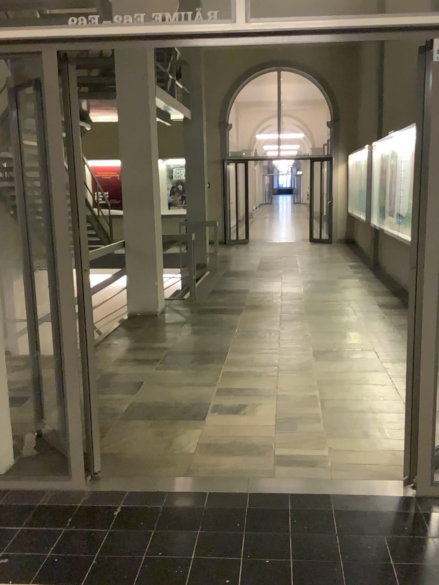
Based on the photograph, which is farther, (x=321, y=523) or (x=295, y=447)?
(x=295, y=447)

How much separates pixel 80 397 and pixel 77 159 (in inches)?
46.2

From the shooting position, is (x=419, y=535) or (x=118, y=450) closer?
(x=419, y=535)

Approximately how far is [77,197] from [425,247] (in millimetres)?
1683

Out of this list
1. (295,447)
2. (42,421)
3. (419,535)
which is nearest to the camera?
(419,535)

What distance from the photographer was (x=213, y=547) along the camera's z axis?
2629 millimetres

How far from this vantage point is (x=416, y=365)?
294 cm

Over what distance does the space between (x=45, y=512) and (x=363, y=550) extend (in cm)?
147

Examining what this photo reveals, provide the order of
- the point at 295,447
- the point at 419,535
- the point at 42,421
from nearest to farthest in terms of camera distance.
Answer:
1. the point at 419,535
2. the point at 295,447
3. the point at 42,421

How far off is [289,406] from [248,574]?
1899 millimetres

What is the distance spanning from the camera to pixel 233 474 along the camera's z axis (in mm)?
3306

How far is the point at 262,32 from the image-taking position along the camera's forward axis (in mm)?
2736

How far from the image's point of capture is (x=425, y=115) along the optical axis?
108 inches

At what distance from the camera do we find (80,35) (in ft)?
9.24

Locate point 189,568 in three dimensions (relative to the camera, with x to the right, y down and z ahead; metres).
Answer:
(-0.12, 1.09, 2.48)

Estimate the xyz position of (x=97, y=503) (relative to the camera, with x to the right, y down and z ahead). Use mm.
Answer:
(-583, 1017, 3034)

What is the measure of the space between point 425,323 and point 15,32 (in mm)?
2275

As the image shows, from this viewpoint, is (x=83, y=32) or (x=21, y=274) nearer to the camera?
(x=83, y=32)

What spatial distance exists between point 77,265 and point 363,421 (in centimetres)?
206

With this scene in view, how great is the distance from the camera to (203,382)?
4.80 m

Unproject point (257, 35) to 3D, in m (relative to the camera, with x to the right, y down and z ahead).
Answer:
(0.16, -1.12, 2.73)

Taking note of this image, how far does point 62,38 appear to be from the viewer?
9.29 feet

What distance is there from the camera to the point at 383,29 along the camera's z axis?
268 centimetres
